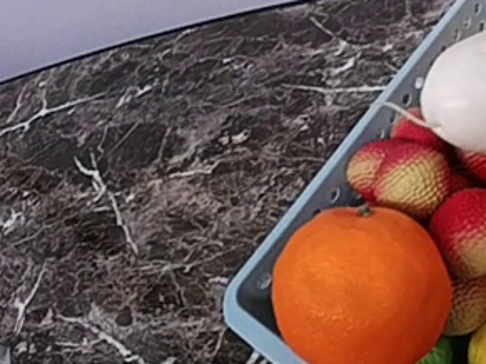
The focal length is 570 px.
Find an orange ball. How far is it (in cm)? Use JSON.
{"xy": [361, 274], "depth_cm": 20.5}
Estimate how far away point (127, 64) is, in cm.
61.3
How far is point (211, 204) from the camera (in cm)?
44.1
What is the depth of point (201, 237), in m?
0.430
